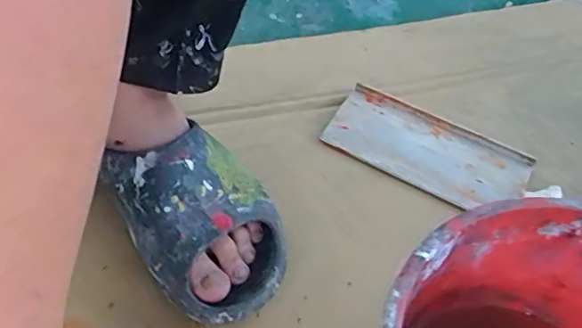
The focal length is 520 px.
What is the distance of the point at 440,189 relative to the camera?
52.5 centimetres

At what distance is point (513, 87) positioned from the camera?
643 mm

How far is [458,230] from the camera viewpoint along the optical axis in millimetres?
262

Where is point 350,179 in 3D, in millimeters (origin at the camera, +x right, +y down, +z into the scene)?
(59, 16, 525)

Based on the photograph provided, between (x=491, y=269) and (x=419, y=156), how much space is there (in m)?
0.238

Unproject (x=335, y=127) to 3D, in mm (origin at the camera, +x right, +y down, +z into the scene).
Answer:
(47, -38, 555)

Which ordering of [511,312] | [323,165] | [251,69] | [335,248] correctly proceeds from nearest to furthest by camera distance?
[511,312] < [335,248] < [323,165] < [251,69]

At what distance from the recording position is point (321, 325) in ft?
1.380

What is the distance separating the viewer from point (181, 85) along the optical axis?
39.7 cm

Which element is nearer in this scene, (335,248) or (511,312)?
(511,312)

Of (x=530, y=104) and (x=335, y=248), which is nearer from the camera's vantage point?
(x=335, y=248)

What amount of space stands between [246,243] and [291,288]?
55 millimetres

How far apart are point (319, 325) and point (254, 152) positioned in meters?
0.188

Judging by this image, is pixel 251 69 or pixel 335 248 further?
pixel 251 69

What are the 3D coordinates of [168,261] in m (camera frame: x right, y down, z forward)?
(-0.092, 0.073, 0.391)

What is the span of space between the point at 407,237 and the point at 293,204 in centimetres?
11.0

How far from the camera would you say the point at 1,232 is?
0.169 m

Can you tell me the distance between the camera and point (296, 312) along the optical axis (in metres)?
0.426

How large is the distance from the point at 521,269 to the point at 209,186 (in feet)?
0.770

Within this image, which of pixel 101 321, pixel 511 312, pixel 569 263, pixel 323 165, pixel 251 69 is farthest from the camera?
pixel 251 69

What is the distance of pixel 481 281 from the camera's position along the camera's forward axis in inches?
12.61

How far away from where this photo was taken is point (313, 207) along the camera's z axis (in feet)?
1.633

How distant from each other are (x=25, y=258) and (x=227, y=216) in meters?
0.238
